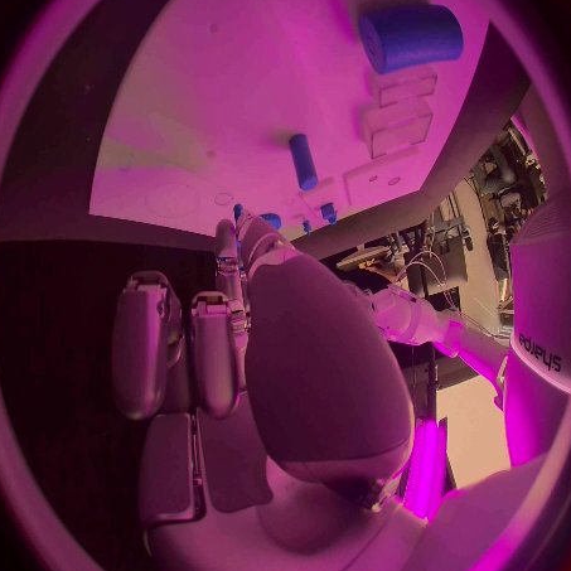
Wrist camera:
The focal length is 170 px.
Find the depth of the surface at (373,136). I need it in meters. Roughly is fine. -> Depth: 0.12 meters.
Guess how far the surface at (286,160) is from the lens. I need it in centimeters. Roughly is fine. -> That's 16 centimeters.
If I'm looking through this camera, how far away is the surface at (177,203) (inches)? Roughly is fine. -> I'd say 6 inches.
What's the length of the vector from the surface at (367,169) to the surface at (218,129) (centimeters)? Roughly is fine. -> About 19 centimeters apart.
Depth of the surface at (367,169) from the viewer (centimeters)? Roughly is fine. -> The depth is 19 centimeters.
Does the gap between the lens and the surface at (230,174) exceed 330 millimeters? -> nope
